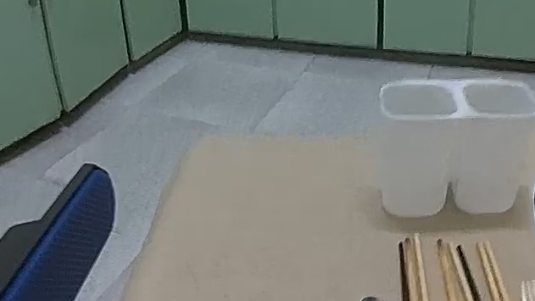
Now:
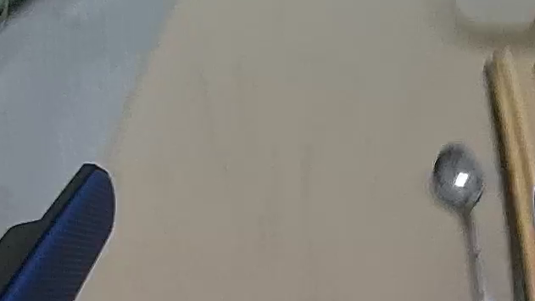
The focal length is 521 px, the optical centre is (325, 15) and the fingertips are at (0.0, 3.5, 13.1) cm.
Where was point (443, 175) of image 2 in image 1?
out of view
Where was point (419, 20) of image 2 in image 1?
[353, 212]
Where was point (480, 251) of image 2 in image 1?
out of view
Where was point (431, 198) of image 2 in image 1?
out of view
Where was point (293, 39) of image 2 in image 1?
[261, 224]
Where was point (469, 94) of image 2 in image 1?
[387, 263]
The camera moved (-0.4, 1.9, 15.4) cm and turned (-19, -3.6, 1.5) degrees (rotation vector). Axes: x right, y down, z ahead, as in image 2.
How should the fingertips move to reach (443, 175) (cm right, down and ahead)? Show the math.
In image 1: out of view, so can't triangulate
Estimated depth: about 27.4 cm
Right of the camera: about 6.5 cm
Down from the camera: about 8.8 cm
From the fingertips = (right, down, depth) - fingertips = (6.5, 8.8, 27.4) - (0.0, 3.5, 13.1) = (6.5, 5.3, 14.3) cm
Between the fingers? no
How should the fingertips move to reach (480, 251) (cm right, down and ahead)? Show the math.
In image 1: out of view, so can't triangulate
Estimated depth: about 23.4 cm
Right of the camera: about 7.8 cm
Down from the camera: about 11.8 cm
From the fingertips = (right, down, depth) - fingertips = (7.8, 11.8, 23.4) - (0.0, 3.5, 13.1) = (7.8, 8.3, 10.3) cm
Between the fingers? no
